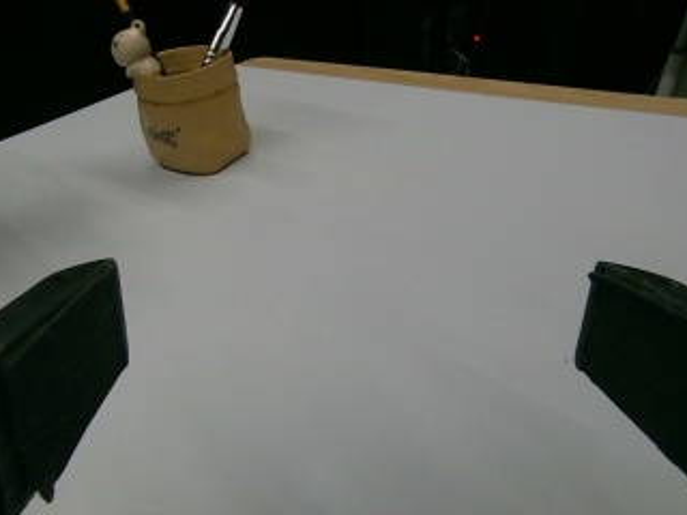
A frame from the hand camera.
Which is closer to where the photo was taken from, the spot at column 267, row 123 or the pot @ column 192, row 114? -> Out of the spot at column 267, row 123 and the pot @ column 192, row 114, closest to the camera is the pot @ column 192, row 114.
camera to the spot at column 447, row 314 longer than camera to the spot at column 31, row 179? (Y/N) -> N
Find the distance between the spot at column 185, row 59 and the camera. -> In this image, the depth of the spot at column 185, row 59 is roughly 35.3 centimeters.
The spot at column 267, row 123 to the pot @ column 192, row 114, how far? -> The spot at column 267, row 123 and the pot @ column 192, row 114 sit about 10.2 centimeters from each other.
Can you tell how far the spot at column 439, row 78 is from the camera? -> The camera sees the spot at column 439, row 78 at a depth of 52.0 centimeters.
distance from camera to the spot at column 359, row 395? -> From the viewpoint of this photo, the spot at column 359, row 395 is 18.3 centimeters away.
